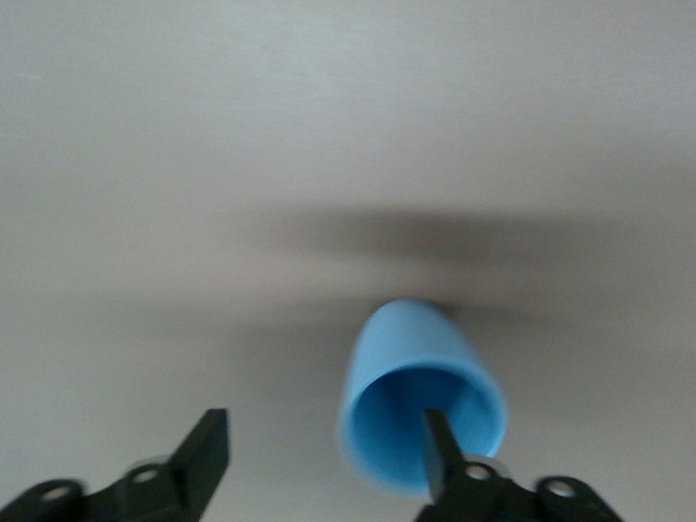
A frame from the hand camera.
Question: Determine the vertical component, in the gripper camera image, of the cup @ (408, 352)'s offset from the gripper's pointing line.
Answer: up: 0.014 metres

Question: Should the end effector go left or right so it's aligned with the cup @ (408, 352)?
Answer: right

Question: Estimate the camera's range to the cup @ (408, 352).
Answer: roughly 0.211 metres

